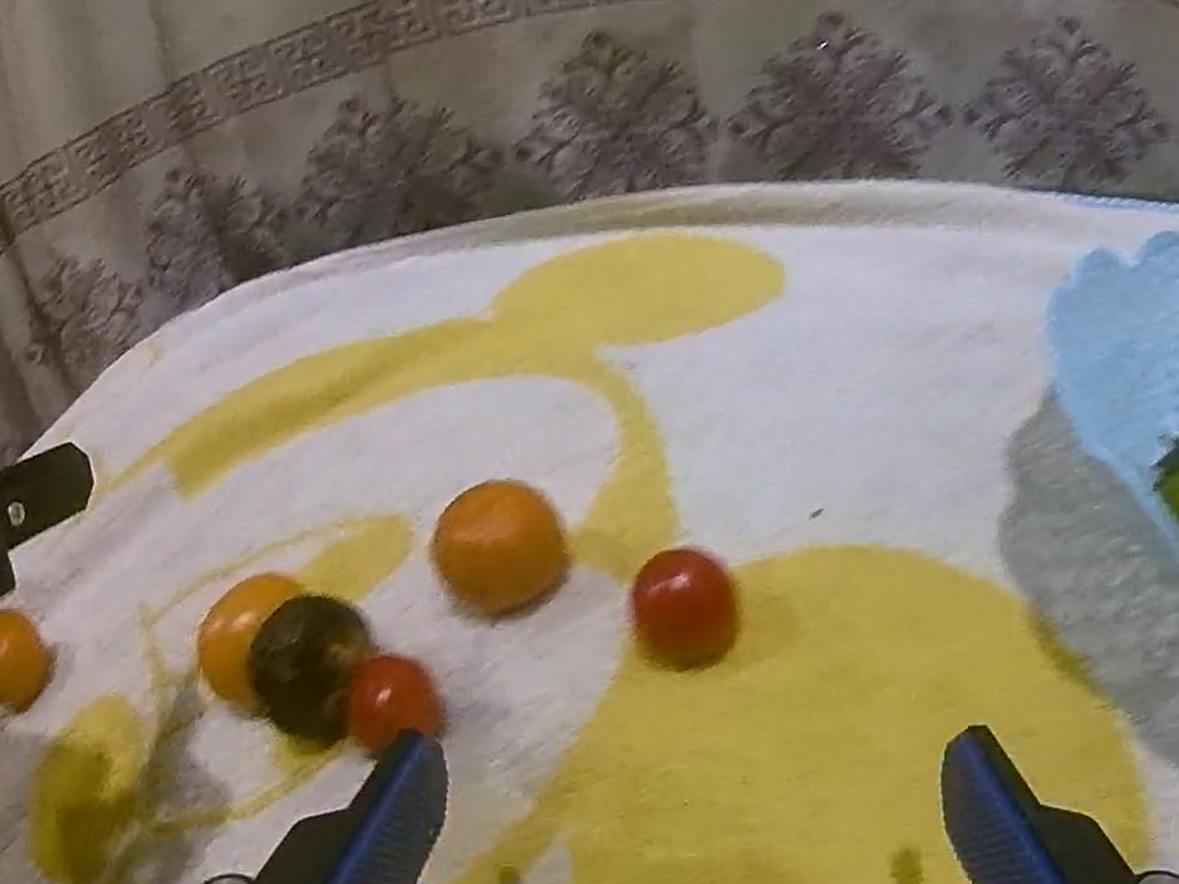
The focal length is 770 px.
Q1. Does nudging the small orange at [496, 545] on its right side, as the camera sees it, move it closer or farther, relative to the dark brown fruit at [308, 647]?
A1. Closer.

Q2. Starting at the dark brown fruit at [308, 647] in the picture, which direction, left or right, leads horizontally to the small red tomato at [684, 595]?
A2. Right.

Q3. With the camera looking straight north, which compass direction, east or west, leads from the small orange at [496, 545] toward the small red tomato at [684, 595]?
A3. East.

